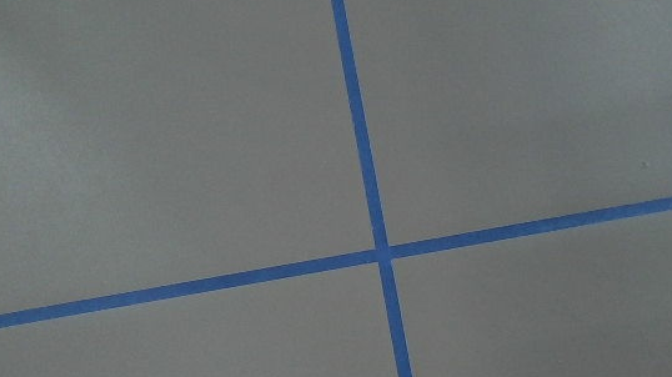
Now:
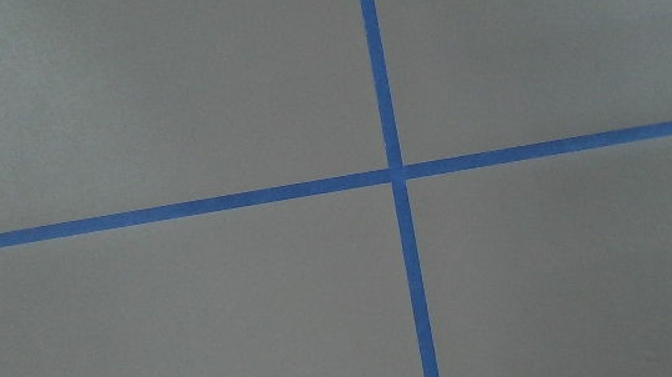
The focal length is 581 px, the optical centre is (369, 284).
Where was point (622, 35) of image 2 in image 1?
[588, 125]
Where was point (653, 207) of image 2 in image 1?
[621, 283]
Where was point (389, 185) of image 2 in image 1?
[375, 264]
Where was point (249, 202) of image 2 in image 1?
[245, 281]
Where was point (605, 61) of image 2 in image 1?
[572, 149]
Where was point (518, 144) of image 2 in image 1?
[495, 225]
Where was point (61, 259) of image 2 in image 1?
[69, 336]
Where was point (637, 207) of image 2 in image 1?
[606, 283]
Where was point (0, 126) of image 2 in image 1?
[14, 212]
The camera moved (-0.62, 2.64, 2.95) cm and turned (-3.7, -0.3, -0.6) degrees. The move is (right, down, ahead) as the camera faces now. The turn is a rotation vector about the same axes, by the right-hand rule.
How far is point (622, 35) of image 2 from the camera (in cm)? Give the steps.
Same point in image 1: (588, 125)
Lens distortion: small
Without the rotation = (588, 125) rotated by (3.7, 0.3, 0.6) degrees = (598, 86)
Disparity in y = 86 - 35 = 51 px
Pixels from centre = 86 - 284 = -198 px
Depth = (focal length × move down - pixels from centre × move ahead) / disparity = (581 × 2.64 - (-198) × 2.95) / 51 = (1533.84 - (-584.1)) / 51 = 2117.94 / 51 = 41.5 cm
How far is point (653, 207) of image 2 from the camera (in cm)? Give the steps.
Same point in image 1: (621, 283)
Lens distortion: small
Without the rotation = (621, 283) rotated by (3.7, 0.3, 0.6) degrees = (625, 248)
Disparity in y = 248 - 207 = 41 px
Pixels from centre = 248 - 284 = -36 px
Depth = (focal length × move down - pixels from centre × move ahead) / disparity = (581 × 2.64 - (-36) × 2.95) / 41 = (1533.84 - (-106.2)) / 41 = 1640.04 / 41 = 40.0 cm
